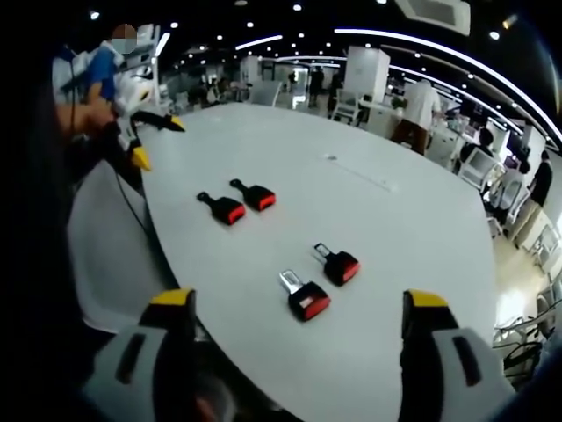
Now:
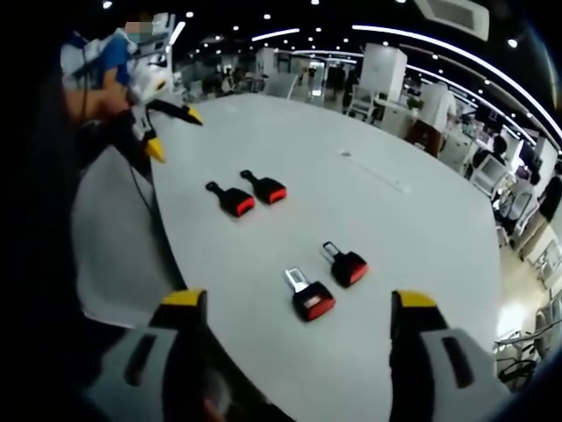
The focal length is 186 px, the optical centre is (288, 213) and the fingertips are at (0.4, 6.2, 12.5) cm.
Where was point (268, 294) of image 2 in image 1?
[263, 298]
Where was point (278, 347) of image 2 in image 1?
[277, 348]
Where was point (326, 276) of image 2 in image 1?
[319, 276]
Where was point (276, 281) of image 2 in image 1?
[270, 284]
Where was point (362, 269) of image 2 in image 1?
[354, 267]
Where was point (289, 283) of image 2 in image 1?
[284, 285]
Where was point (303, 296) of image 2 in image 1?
[298, 297]
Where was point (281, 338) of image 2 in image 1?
[279, 338]
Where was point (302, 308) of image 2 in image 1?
[298, 309]
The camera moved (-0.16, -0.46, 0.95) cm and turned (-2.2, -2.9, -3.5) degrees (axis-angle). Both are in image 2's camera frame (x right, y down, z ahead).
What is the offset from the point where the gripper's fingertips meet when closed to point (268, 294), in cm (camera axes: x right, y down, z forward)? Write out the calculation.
Match in image 1: (263, 298)
Lens distortion: small
Corrected for the turn = (263, 298) rotated by (2.2, 2.9, 3.5) degrees = (268, 288)
Disparity in y = 288 - 294 = -6 px, too small to triangulate
Depth ≈ 26.0 cm
Right of the camera ≈ -3.0 cm
Down from the camera ≈ 12.2 cm
From the fingertips = (right, down, depth) - fingertips = (-3.0, 12.2, 26.0) - (0.4, 6.2, 12.5) = (-3.4, 6.0, 13.5) cm
Would the fingertips close on that exact spot? no
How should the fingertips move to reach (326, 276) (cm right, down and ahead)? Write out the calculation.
Match in image 1: (319, 276)
Lens distortion: small
Corrected for the turn = (319, 276) rotated by (2.2, 2.9, 3.5) degrees = (325, 271)
Disparity in y = 271 - 276 = -5 px, too small to triangulate
Depth ≈ 28.9 cm
Right of the camera ≈ 6.2 cm
Down from the camera ≈ 10.3 cm
From the fingertips = (right, down, depth) - fingertips = (6.2, 10.3, 28.9) - (0.4, 6.2, 12.5) = (5.8, 4.1, 16.4) cm
Would the fingertips close on that exact spot? no
